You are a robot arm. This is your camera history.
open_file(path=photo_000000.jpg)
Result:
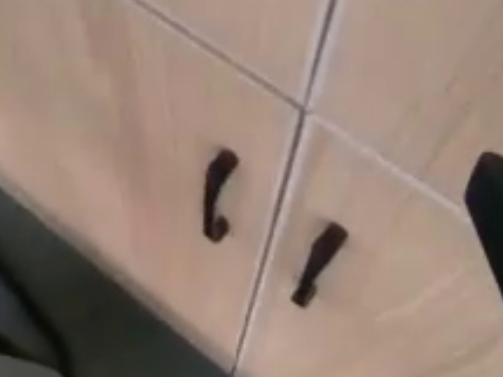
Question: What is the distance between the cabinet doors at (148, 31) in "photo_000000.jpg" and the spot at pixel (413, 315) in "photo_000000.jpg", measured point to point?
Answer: 8.5 inches

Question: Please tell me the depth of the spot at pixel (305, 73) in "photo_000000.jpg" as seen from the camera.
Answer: 12.3 inches

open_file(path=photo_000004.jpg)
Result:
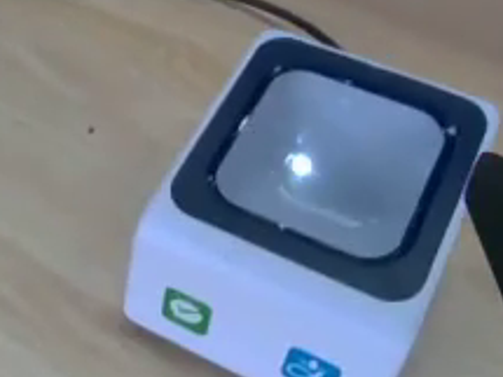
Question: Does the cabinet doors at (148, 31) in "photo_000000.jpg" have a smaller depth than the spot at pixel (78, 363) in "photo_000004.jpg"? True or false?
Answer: false

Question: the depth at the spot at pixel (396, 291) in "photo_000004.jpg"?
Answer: 9.9 inches

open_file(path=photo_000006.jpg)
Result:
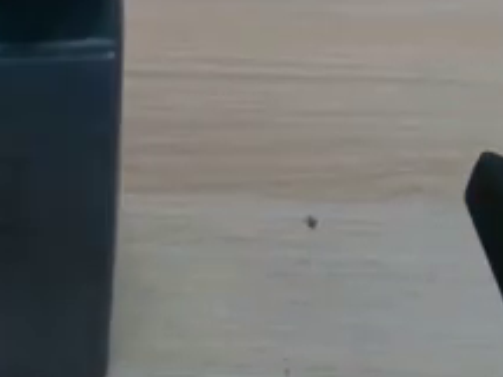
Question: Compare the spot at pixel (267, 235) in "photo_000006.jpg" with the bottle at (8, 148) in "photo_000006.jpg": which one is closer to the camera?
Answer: the bottle at (8, 148) in "photo_000006.jpg"

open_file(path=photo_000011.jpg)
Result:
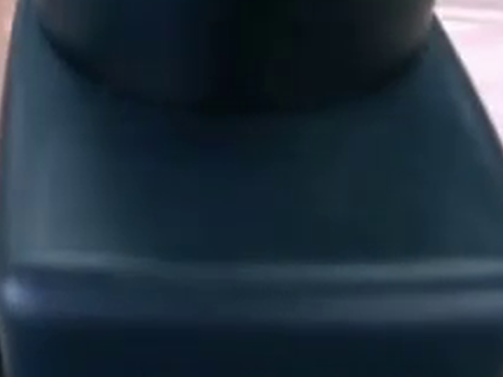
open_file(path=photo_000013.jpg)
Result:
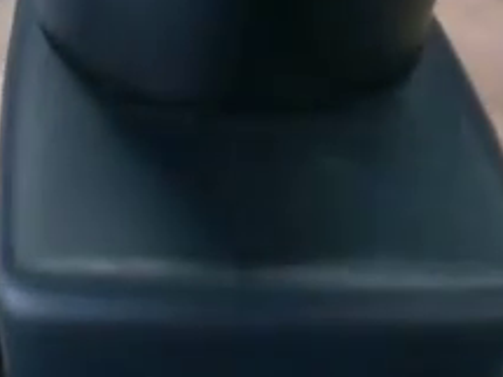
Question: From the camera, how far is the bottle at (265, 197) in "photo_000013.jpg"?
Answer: 2.3 inches

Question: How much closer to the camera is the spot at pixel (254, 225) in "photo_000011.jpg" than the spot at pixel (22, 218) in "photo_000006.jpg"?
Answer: 3.2 inches

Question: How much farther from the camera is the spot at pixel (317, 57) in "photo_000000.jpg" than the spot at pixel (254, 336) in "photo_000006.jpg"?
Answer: 3.4 inches

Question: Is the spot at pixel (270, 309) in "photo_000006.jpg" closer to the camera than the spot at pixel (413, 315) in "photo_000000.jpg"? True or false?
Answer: true

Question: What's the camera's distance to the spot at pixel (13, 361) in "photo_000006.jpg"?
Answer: 6.8 inches

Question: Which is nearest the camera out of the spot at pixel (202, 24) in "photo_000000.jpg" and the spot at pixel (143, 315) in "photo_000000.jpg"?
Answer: the spot at pixel (202, 24) in "photo_000000.jpg"

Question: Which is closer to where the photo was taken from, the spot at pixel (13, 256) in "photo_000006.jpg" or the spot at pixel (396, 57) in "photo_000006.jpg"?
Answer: the spot at pixel (13, 256) in "photo_000006.jpg"

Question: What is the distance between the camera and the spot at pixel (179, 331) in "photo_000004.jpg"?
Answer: 11.0 inches

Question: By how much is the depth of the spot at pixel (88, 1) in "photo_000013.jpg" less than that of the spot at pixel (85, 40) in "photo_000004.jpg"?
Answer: 13.8 inches

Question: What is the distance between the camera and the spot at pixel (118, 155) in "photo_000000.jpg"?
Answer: 23.1 inches

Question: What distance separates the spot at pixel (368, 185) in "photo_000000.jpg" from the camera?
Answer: 14.2 inches

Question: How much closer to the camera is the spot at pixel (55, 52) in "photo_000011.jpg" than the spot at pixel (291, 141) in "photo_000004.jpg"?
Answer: 8.9 inches

